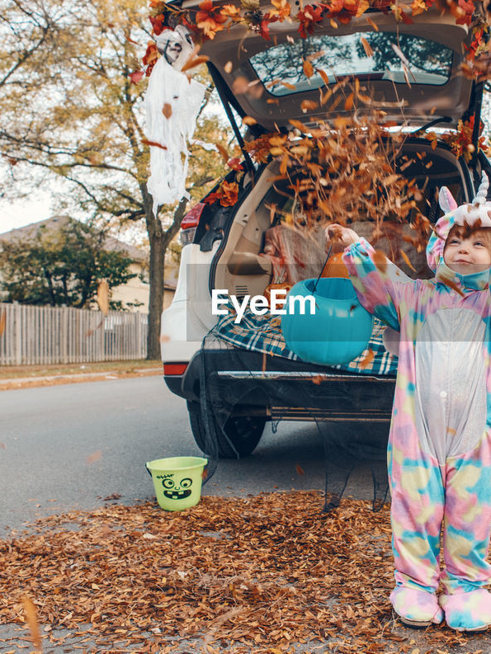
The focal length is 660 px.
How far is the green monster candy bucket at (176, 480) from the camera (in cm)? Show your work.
Opposite edges: (145, 464), (206, 464)
Actual size ≈ 32.4 cm
Size in pixels = 206 − 145 = 61 px
Depth = focal length × actual size / size in pixels = 660 × 32.4 / 61 = 350.6 cm
